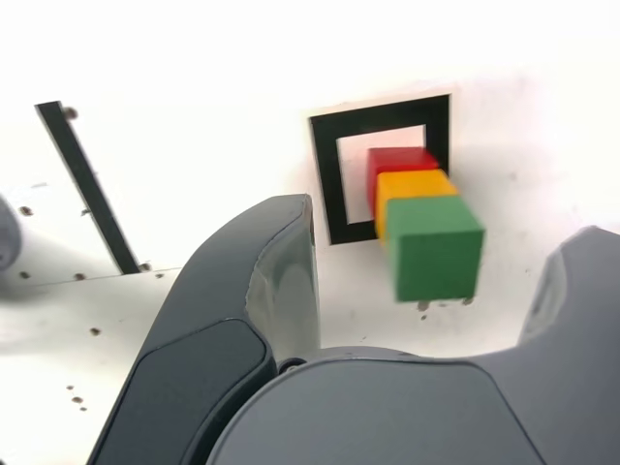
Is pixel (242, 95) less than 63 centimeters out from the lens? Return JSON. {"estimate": true}
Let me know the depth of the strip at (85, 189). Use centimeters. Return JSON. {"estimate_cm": 29.6}
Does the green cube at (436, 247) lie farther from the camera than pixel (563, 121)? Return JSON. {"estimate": false}
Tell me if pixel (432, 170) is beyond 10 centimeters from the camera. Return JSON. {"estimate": true}
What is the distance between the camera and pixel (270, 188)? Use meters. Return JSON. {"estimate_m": 0.292}
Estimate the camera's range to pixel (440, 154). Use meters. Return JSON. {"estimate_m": 0.275}
